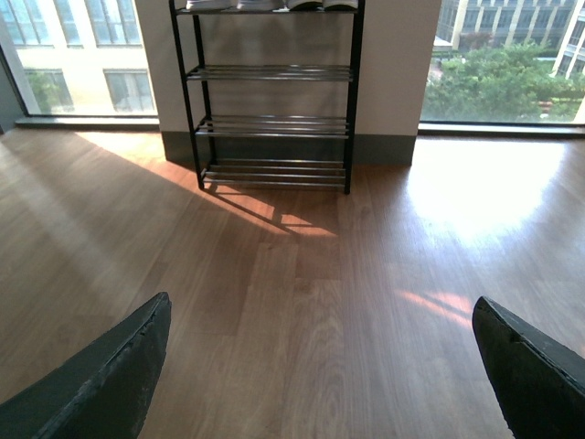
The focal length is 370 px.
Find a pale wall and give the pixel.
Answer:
(393,64)

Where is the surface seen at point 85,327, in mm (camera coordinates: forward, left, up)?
(725, 416, -209)

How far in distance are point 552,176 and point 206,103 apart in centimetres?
126.6

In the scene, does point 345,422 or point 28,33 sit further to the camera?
point 28,33

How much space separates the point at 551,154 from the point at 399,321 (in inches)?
47.63

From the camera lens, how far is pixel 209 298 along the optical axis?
79.1 centimetres

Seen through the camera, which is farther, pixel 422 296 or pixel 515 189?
pixel 515 189

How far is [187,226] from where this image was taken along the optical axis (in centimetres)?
102.5

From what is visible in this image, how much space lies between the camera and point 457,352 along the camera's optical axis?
67.9cm

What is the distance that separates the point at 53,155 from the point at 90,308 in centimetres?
99.2

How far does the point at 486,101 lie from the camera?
153.5cm

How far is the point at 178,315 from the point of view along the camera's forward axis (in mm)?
753

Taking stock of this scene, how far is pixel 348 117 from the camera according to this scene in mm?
1164

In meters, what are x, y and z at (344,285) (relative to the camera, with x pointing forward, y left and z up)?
(0.824, -0.116, -0.140)

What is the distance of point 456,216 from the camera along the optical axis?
1.080 metres

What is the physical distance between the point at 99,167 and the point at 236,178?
1.764 feet

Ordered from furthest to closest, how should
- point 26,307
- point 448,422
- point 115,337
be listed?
point 26,307 → point 448,422 → point 115,337

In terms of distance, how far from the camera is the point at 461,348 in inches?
26.93
